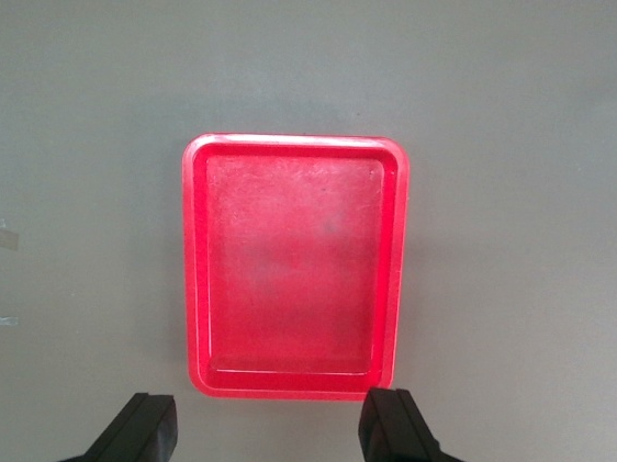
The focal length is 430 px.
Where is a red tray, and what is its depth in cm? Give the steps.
Location: (294, 218)
Endpoints: (290, 397), (296, 136)
Size in pixels = √((296 − 290)² + (397 − 136)²) = 261 px
Real size ≈ 33.0 cm
Distance = focal length × real size / size in pixels = 430 × 33.0 / 261 = 54.4 cm
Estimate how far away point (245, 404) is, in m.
0.589
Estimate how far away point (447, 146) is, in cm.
51.3
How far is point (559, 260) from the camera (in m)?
0.542
